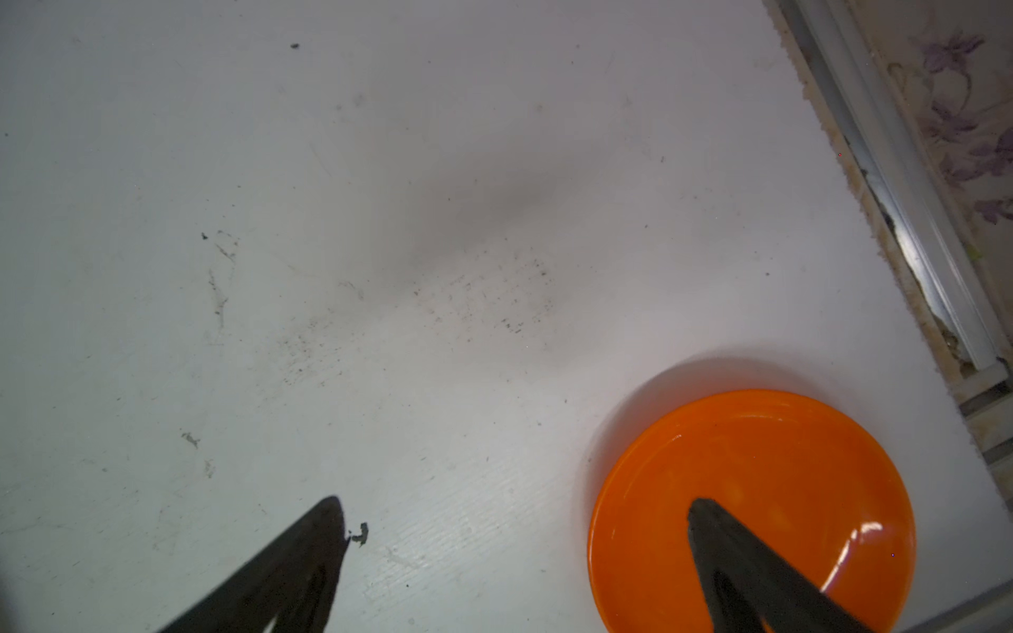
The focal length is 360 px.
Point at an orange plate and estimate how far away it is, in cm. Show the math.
Location: (765, 451)
Endpoints: (594, 512), (911, 510)
Span in the image = √((911 - 594)² + (512 - 510)²) = 317 px
Actual span ≈ 14.6 cm
Depth = focal length · actual span / span in the image = 360 · 14.6 / 317 = 16.6 cm
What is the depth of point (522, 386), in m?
0.184
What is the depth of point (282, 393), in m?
0.189
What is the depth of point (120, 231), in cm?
18.3
